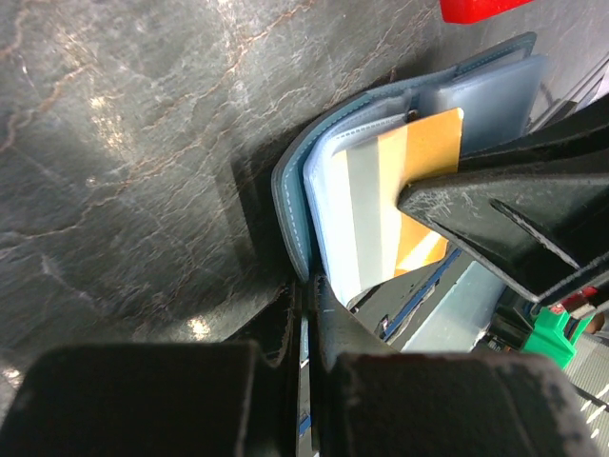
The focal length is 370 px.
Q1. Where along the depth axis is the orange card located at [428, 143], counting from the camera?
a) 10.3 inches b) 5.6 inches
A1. b)

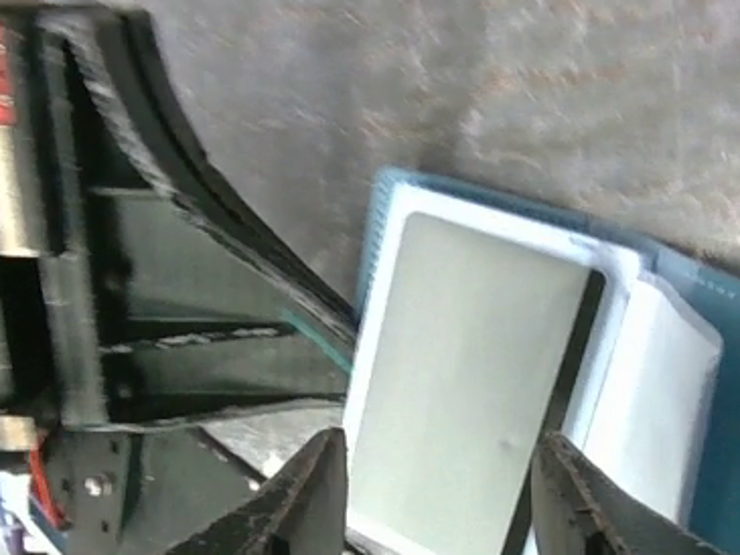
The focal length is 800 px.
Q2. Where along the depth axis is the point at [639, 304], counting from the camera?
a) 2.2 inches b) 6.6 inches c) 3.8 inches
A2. b)

